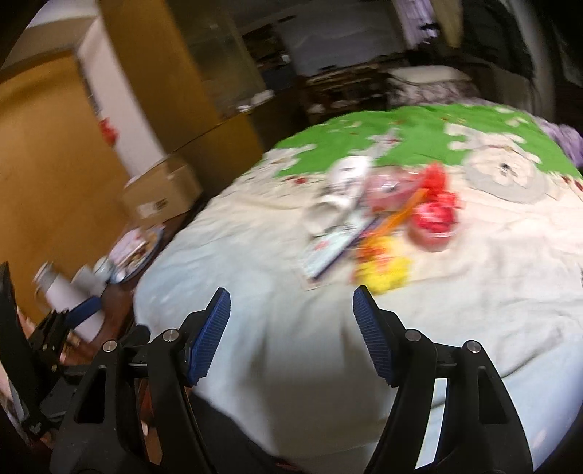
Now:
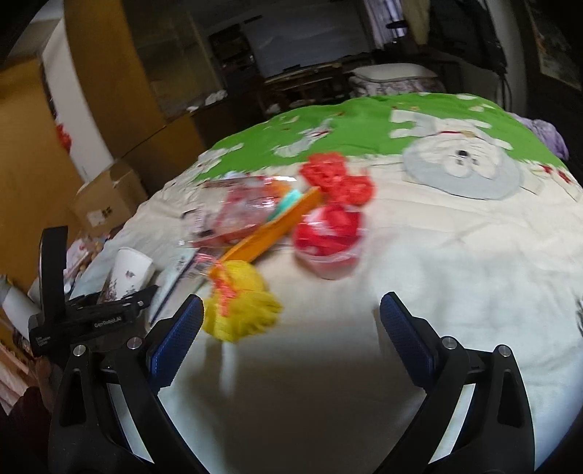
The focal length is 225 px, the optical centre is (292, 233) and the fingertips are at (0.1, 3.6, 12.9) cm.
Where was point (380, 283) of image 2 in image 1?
[466, 253]
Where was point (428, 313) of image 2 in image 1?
[491, 270]
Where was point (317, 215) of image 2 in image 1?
[424, 208]
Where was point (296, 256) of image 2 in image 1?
[411, 236]
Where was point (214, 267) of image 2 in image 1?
[374, 239]
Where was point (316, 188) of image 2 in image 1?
[422, 189]
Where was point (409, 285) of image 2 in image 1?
[482, 254]
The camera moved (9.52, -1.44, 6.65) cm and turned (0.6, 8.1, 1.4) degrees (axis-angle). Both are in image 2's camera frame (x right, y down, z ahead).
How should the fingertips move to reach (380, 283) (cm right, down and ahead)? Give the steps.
Match in image 1: (466, 253)
Lens distortion: too large to triangulate
Estimated depth ≈ 13.7 cm
Right of the camera ≈ 5.8 cm
Down from the camera ≈ 3.3 cm
From the fingertips = (right, down, depth) − fingertips = (5.8, 3.3, 13.7) − (0.1, 3.6, 12.9) = (5.7, -0.3, 0.8) cm
If I closed now, would that point be between the fingertips? no
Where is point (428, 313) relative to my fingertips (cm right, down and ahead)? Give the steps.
Match in image 1: (491, 270)
Lens distortion: noticeable, but triangulation still works here
With the camera's turn undone = (491, 270) rotated by (-0.6, -8.1, -1.4) degrees = (441, 264)
Parallax in y = 264 − 313 = -49 px
Pixels from centre = 264 − 233 = 31 px
Depth = (focal length × move down − pixels from centre × move ahead) / parallax = (225 × (-1.44) − 31 × 6.65) / (-49) = (-324 − 206.15) / (-49) = -530.15 / (-49) = 10.8 cm
Right of the camera ≈ 7.9 cm
Down from the camera ≈ 4.7 cm
From the fingertips = (right, down, depth) − fingertips = (7.9, 4.7, 10.8) − (0.1, 3.6, 12.9) = (7.8, 1.1, -2.1) cm
If I closed now, would that point be between the fingertips? no
